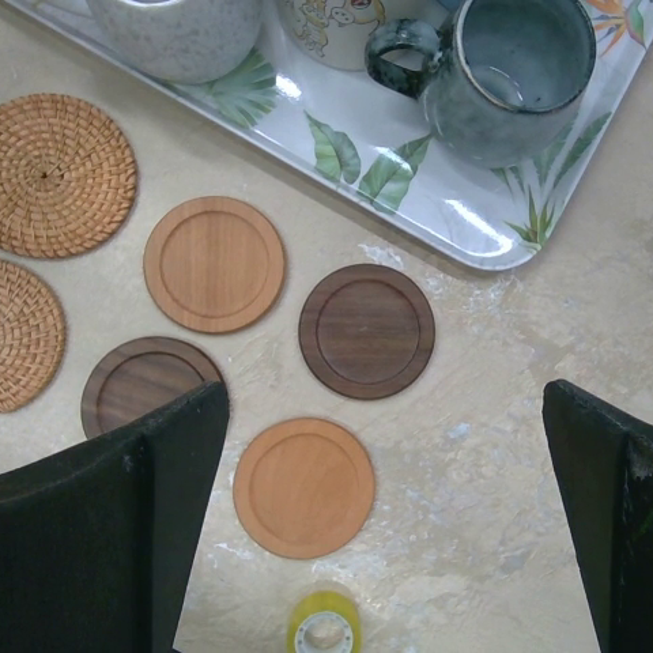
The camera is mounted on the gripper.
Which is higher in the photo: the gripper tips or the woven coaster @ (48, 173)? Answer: the woven coaster @ (48, 173)
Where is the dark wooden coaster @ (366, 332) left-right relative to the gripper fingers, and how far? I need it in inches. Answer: left by 0.5 in
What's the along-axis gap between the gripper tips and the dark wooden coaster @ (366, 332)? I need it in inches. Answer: around 5.6 in
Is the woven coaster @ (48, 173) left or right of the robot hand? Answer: left
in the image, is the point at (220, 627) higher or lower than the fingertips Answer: lower
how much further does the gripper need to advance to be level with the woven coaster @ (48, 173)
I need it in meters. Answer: around 0.210 m
